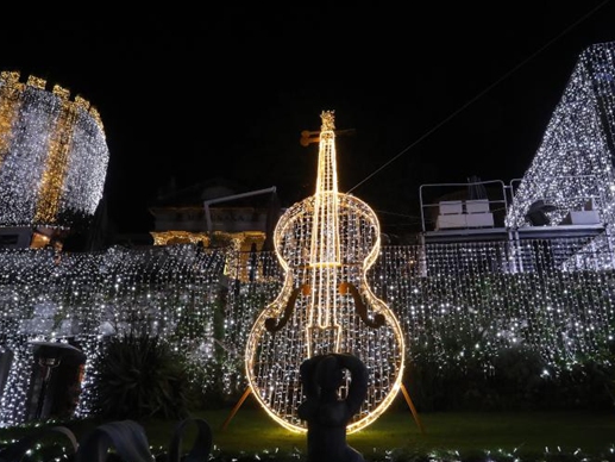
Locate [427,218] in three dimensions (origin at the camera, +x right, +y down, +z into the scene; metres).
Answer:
(5.82, -0.60, 21.55)

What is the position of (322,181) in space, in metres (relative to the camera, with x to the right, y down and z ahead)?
(0.19, -0.59, 5.39)

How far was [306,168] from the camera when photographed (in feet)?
65.0

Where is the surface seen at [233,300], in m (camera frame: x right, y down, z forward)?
(-1.63, 1.55, 10.01)

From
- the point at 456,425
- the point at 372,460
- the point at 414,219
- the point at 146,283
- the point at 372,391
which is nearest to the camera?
the point at 372,460

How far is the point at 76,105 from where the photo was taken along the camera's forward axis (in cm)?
2133

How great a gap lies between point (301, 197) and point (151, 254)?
8.91 metres

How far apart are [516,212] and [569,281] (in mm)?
4389

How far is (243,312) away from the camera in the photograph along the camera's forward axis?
9.90 meters

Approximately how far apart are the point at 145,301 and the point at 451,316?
6.89 meters

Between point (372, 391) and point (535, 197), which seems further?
point (535, 197)

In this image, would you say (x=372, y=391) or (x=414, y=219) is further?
(x=414, y=219)

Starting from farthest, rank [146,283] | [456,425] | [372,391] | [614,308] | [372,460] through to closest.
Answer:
[146,283] → [614,308] → [456,425] → [372,391] → [372,460]

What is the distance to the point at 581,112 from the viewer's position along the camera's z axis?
9565 millimetres

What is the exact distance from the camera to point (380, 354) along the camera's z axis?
5.60m

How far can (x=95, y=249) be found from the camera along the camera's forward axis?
63.2 ft

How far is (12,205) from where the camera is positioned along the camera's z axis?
18.4m

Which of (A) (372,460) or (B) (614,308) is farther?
(B) (614,308)

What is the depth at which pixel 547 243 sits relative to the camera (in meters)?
10.5

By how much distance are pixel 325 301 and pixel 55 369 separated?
637 cm

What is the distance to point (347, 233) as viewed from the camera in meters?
5.13

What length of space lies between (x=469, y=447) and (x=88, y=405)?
242 inches

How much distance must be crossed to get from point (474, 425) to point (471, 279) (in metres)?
3.73
